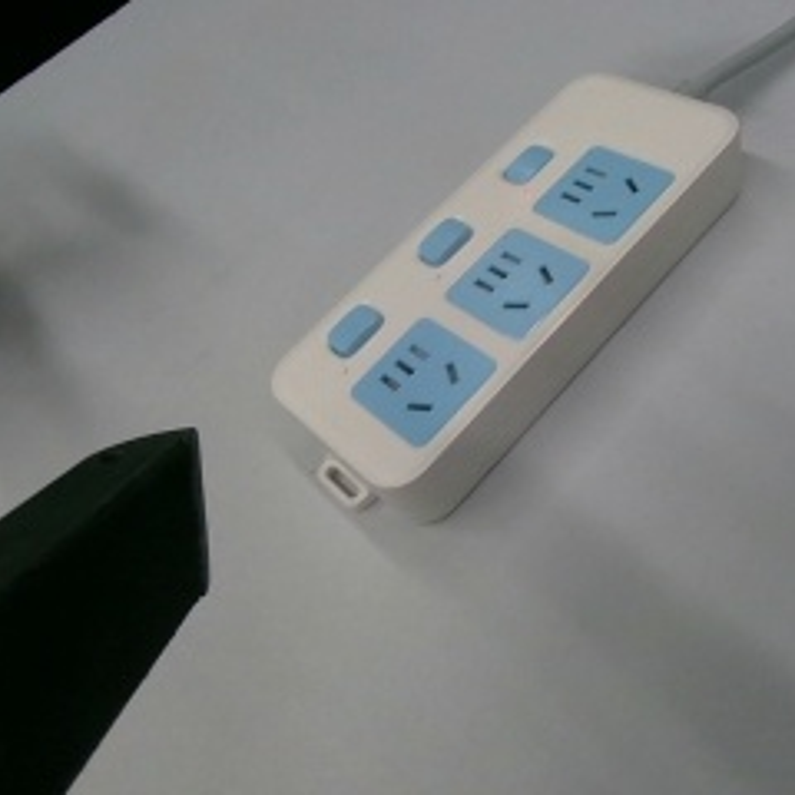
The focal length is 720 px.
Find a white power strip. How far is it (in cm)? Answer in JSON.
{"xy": [445, 352], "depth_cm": 21.5}
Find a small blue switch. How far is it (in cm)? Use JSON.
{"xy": [362, 322], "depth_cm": 22.9}
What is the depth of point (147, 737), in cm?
21.4
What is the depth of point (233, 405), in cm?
27.2
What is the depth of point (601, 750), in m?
0.176
